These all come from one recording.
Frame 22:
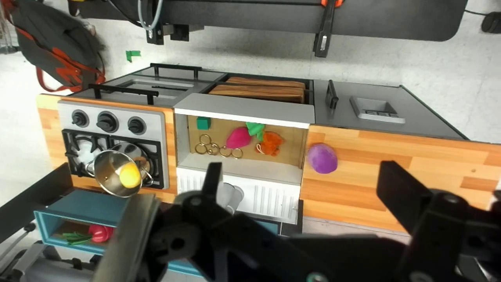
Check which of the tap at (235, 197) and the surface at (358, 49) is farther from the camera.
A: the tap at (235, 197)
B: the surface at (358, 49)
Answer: B
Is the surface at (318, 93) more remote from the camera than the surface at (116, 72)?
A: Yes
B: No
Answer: B
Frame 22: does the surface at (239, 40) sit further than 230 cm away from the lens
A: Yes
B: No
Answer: B
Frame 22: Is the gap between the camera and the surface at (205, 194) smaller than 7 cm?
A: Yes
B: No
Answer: B
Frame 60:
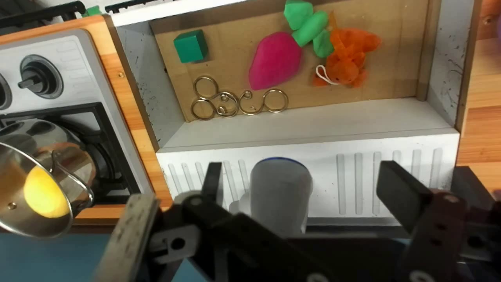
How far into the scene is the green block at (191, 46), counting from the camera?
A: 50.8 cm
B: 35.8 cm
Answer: B
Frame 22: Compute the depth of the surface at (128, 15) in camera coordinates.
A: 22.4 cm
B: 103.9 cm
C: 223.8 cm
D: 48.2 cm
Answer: D
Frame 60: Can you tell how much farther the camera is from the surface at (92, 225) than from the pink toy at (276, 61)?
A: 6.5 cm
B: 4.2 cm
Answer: A
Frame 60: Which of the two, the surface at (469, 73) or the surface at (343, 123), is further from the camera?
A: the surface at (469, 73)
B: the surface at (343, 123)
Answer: B
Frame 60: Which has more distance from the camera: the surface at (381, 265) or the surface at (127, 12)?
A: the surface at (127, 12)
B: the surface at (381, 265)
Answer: A
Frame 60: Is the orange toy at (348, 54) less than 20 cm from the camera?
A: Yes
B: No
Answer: B
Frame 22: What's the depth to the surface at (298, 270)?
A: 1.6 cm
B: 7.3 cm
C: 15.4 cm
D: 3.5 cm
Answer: B
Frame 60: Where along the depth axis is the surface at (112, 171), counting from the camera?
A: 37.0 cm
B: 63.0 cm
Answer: A
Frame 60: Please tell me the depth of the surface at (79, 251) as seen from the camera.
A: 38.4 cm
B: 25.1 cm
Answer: A
